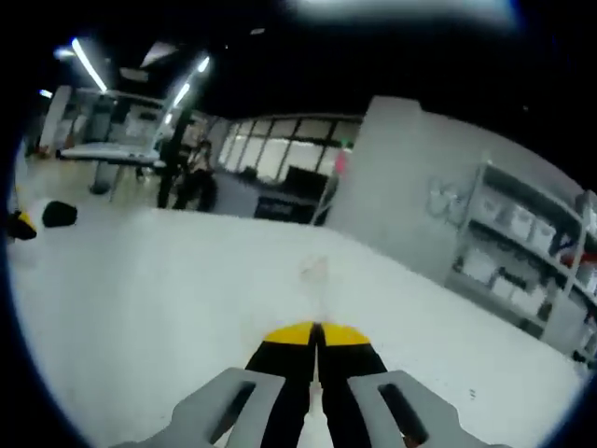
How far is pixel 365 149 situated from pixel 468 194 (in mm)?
1562

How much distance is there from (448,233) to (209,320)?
1.19m

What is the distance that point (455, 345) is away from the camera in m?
0.27

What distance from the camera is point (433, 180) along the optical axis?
7.016 feet

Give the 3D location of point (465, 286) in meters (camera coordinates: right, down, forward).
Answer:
(1.546, 0.545, 1.485)

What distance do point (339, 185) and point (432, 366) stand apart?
8.928 feet

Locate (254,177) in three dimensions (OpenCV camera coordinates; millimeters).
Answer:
(-730, -685, 2379)

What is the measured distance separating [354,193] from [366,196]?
18.1cm

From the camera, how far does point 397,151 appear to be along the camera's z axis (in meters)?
2.36

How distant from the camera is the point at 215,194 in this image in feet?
7.89

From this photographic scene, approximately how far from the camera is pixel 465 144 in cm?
183.0

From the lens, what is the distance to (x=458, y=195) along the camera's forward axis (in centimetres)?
194.9

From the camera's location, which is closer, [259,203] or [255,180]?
[259,203]

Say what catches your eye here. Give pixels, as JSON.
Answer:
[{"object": "faint bag", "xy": [314, 273]}]

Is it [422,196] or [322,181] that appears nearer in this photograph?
[422,196]

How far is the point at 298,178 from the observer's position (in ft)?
9.76

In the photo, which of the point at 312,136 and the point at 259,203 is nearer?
the point at 259,203

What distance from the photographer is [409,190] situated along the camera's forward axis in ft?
7.62
